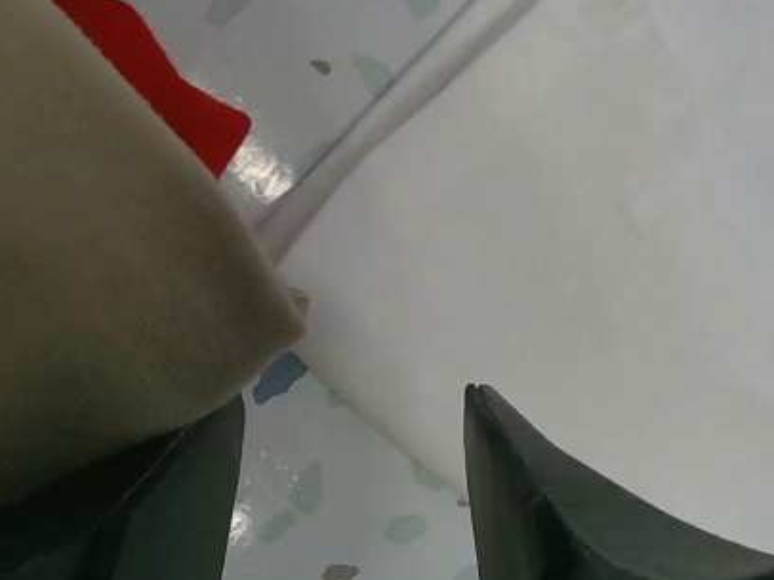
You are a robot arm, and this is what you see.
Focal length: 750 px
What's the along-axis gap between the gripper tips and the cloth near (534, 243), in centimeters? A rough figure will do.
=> 7 centimeters.
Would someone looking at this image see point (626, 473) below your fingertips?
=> Yes.
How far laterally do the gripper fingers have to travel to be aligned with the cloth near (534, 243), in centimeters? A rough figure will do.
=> Right 5 centimeters.
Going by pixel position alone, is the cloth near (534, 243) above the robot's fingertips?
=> Yes.
